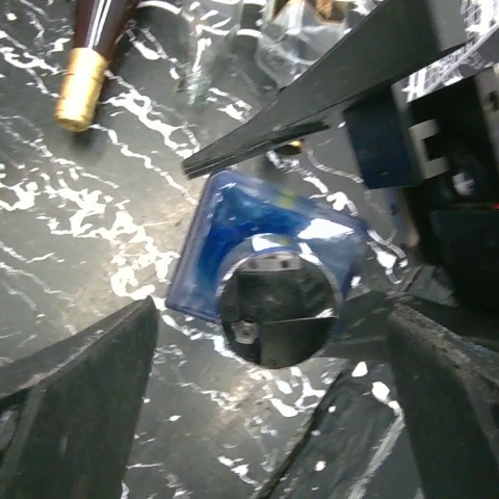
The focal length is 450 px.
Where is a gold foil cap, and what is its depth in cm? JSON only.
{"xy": [83, 80], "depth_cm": 36.6}
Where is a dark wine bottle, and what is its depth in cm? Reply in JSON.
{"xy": [74, 108], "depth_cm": 36.2}
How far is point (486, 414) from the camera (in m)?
0.076
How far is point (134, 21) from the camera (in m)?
0.435
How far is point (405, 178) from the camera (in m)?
0.178
